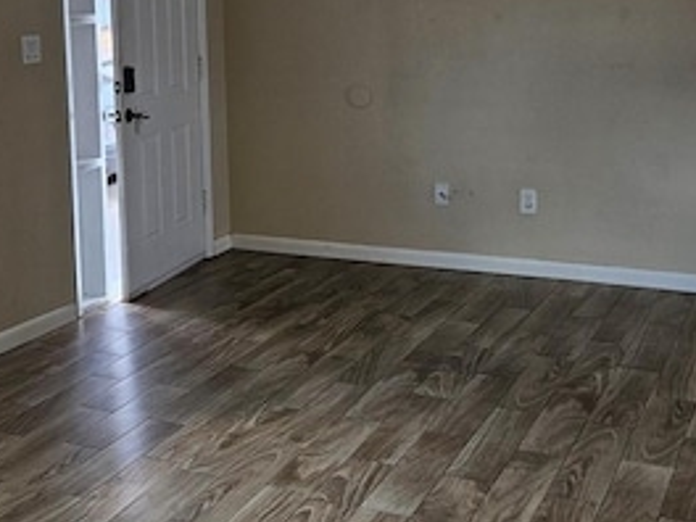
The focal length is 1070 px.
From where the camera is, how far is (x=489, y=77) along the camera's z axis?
5331 mm

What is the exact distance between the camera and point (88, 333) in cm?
460

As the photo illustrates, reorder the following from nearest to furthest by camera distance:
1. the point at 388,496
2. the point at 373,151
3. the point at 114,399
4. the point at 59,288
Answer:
the point at 388,496, the point at 114,399, the point at 59,288, the point at 373,151

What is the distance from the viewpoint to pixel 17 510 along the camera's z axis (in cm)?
307

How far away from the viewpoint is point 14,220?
4.30 meters

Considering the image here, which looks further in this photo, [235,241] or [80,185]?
[235,241]

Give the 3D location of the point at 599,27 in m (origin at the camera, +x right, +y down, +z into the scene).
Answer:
(1.15, -1.08, 5.06)

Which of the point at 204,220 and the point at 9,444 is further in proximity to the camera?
the point at 204,220

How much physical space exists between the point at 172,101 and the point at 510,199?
5.74 ft

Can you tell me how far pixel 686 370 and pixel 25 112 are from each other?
2.76 meters

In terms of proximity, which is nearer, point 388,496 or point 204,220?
point 388,496

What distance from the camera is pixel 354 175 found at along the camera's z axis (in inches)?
227

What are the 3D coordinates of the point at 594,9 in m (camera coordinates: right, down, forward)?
(1.13, -1.17, 5.05)

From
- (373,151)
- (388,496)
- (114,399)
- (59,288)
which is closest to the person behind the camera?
(388,496)

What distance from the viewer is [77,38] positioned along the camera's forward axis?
4705mm

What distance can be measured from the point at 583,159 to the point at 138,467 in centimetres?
281

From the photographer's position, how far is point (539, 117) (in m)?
5.28

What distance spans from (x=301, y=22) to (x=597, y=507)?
10.8 feet

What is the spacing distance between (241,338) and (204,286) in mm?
848

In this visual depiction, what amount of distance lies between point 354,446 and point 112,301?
1938mm

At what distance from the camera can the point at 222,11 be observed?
577 cm

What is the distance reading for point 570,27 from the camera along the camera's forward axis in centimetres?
510

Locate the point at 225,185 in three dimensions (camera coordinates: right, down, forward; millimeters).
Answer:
(-695, -425, 6028)
